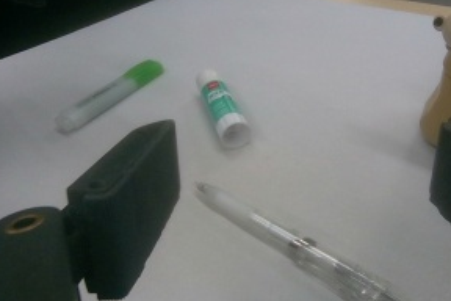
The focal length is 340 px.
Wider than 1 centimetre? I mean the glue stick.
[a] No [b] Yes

b

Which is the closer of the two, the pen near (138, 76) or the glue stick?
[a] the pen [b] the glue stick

b

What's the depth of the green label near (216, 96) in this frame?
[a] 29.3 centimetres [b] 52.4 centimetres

a

